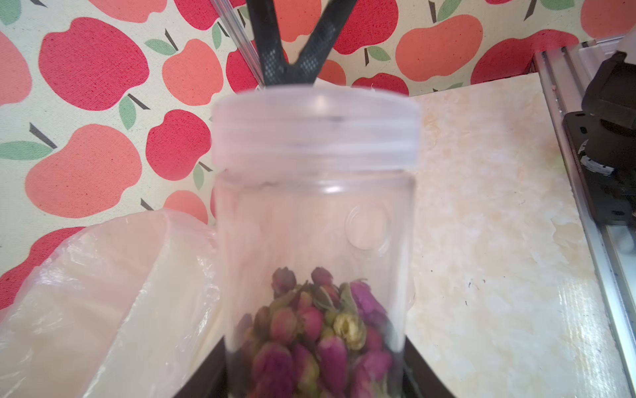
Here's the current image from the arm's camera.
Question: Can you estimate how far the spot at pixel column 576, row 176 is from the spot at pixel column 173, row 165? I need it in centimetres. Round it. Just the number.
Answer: 79

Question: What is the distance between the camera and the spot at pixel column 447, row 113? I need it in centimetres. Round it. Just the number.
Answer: 50

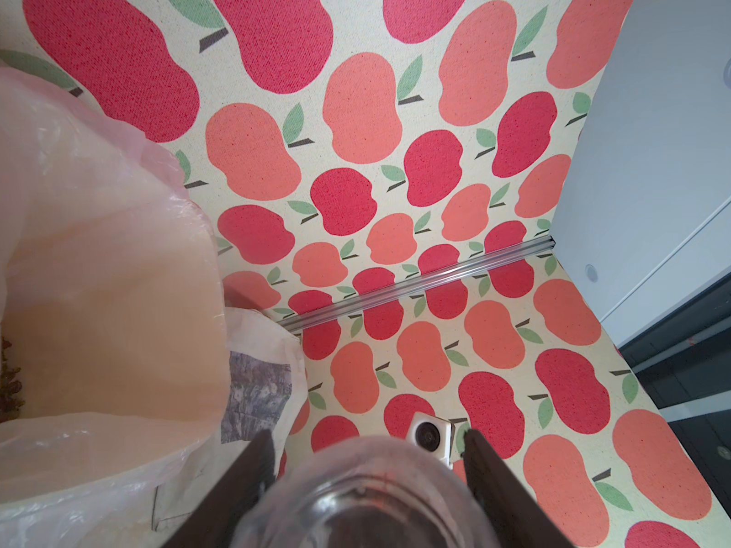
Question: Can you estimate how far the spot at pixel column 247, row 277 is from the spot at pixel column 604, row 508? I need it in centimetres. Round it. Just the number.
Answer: 92

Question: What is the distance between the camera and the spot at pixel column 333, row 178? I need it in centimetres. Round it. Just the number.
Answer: 61

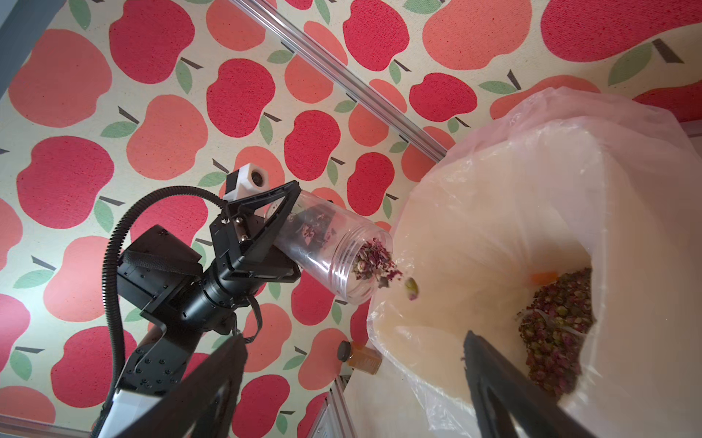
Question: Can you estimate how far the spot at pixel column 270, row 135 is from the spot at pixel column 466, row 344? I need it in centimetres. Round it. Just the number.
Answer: 64

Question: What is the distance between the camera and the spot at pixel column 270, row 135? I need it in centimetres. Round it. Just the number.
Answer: 64

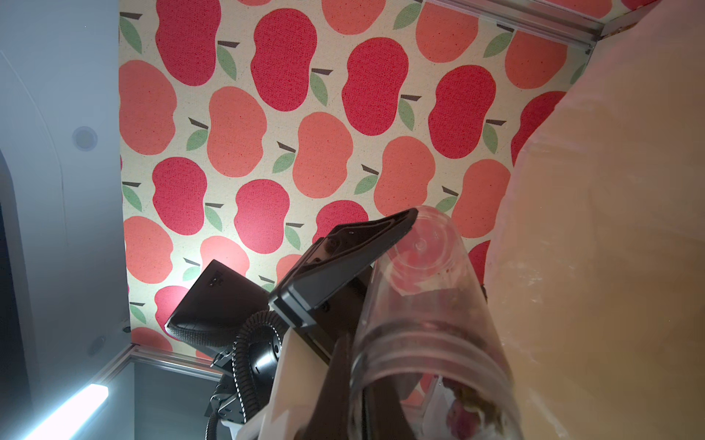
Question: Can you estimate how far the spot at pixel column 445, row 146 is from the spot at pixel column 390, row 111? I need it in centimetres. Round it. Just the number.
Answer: 15

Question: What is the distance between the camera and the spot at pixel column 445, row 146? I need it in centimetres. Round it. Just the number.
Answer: 56

